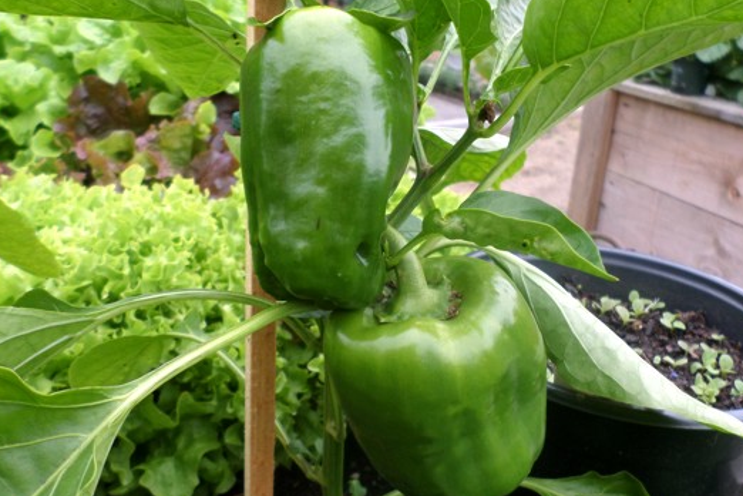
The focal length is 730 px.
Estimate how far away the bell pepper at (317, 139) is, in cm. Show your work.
Edges: (326, 6), (326, 308)
Actual size ≈ 11.3 cm
Size in the image = 308 - 6 = 302 px
Depth = focal length · actual size / size in the image = 730 · 11.3 / 302 = 27.3 cm
